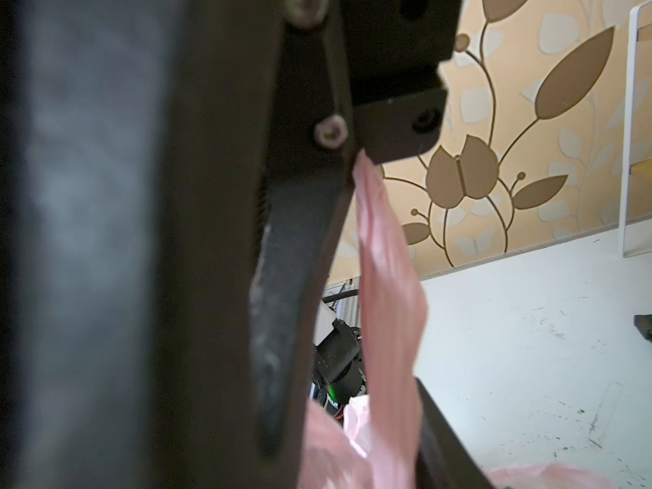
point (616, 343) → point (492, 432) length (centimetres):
21
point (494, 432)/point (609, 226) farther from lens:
point (609, 226)
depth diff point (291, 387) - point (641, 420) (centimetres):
-23
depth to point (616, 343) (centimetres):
35
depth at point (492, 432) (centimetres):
34
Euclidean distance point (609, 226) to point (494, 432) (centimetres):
50
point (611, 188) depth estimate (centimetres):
53
